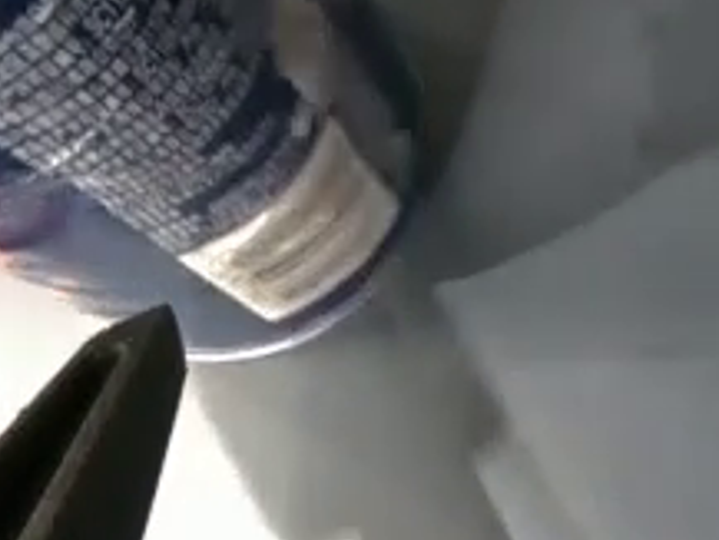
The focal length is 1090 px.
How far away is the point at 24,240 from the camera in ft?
0.416

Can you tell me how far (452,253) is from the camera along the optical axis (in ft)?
0.605

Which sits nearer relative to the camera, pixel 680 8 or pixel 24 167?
pixel 24 167

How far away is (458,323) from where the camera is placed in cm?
18.1

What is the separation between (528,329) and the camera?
177 mm

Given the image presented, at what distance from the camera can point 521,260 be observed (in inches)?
7.12

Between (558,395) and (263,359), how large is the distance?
51 millimetres

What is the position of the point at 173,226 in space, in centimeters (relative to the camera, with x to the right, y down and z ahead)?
(-2.1, -0.5, 13.3)

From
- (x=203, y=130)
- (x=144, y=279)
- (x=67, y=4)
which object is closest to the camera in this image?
(x=67, y=4)

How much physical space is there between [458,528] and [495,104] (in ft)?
0.240

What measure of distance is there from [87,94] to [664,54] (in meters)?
0.111

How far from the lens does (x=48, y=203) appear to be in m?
0.120

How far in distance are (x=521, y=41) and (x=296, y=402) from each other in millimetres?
74

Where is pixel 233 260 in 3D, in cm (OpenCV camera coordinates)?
(-1.6, -0.1, 14.5)

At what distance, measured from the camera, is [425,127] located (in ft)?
0.629

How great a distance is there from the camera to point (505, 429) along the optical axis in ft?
0.571

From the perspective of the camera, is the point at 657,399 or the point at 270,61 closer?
the point at 270,61

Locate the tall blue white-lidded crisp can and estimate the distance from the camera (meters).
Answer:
[38, 54], 0.100 meters
